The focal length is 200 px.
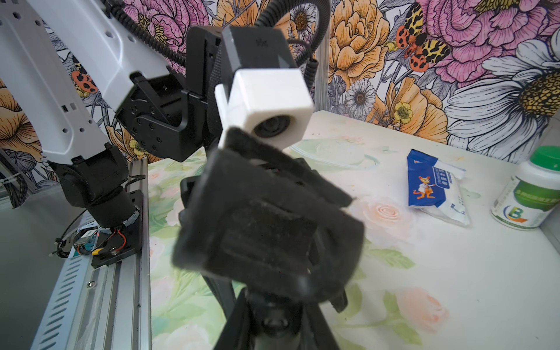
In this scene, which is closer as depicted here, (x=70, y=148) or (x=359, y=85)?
(x=70, y=148)

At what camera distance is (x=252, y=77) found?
0.08 metres

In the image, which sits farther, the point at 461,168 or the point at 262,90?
the point at 461,168

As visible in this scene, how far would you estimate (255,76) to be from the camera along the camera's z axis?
0.272 ft

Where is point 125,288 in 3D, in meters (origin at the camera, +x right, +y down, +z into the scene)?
(-0.206, 0.135, 0.269)

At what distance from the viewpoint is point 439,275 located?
24.0 centimetres

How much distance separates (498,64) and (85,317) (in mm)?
833

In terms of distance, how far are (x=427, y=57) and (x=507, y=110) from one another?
21.0cm

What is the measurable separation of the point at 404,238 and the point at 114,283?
0.42 m

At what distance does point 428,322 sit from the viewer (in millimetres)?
205

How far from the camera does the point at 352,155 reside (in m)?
0.48

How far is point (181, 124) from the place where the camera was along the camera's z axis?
0.605ft

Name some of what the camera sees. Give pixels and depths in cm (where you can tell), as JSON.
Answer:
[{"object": "post", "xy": [280, 324], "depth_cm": 7.4}, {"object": "green-capped bottle", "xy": [530, 194]}, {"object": "black clip", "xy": [266, 230]}, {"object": "blue packet", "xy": [430, 184], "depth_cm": 33.0}]

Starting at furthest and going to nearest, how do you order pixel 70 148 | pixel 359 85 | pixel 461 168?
pixel 359 85, pixel 461 168, pixel 70 148

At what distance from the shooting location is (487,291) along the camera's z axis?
222 mm

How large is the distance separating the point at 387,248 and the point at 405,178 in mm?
179

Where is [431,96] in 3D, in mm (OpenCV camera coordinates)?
(428, -220, 535)

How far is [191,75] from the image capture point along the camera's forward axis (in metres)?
0.17
